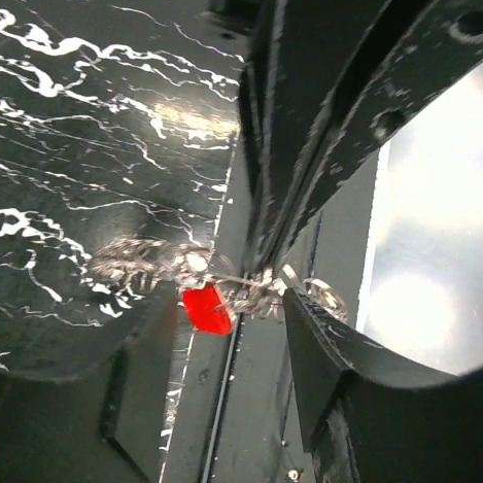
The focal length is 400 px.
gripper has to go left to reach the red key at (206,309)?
Yep
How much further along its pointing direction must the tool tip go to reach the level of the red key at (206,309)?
0.011 m along the approach axis.
